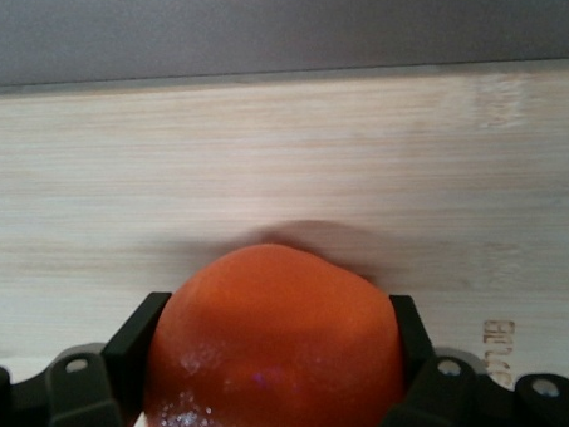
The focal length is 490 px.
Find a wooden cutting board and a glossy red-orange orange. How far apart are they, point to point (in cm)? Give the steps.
Wooden cutting board: at (219, 167), depth ≈ 15.5 cm
Glossy red-orange orange: at (273, 344), depth ≈ 11.0 cm
Difference in the image plane ≈ 4.4 cm
Depth difference = 15.5 − 11.0 = 4.5 cm
Total distance = √(difference in the image plane² + depth difference²) = √(4.4² + 4.5²) = 6.3 cm
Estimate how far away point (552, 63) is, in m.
0.139
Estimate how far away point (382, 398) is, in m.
0.112
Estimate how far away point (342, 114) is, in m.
0.144
